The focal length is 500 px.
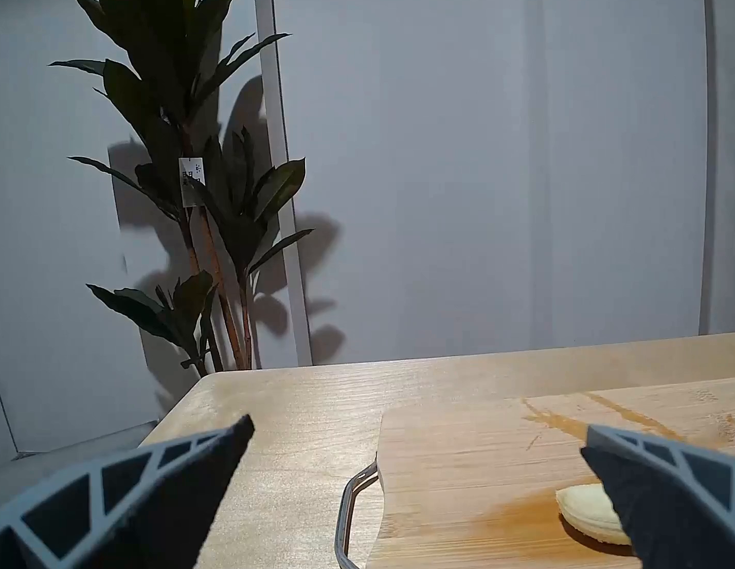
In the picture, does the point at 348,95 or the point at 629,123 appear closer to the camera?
the point at 629,123

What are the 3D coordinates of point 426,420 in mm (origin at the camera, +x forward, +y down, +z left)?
(397, 109, -45)

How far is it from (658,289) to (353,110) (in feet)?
3.677

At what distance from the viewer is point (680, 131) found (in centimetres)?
134.1

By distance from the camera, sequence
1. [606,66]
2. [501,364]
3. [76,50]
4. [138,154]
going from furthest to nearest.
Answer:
[76,50] → [138,154] → [606,66] → [501,364]

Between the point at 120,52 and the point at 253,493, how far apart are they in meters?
1.634

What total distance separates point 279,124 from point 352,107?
240 mm

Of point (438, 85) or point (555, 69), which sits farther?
point (438, 85)

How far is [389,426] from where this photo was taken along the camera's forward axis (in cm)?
39.5

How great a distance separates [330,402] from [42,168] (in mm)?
1710

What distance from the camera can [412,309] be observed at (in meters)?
1.728

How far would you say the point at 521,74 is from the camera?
152.2cm

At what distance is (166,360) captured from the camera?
5.353ft

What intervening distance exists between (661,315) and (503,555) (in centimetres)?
148.9

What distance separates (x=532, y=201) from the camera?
1603 millimetres

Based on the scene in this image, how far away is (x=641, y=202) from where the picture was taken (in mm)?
1397

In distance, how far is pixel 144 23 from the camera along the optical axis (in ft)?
3.597

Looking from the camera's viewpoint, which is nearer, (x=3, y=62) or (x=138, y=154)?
(x=138, y=154)

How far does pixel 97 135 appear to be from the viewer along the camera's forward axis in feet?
5.430

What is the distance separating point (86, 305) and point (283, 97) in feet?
3.320

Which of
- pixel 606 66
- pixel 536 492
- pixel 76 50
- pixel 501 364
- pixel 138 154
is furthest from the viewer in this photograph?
pixel 76 50

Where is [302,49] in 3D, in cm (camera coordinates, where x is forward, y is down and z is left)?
(157.0, -74.4, 21.4)

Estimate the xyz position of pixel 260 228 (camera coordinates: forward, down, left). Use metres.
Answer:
(1.425, -0.156, 0.304)
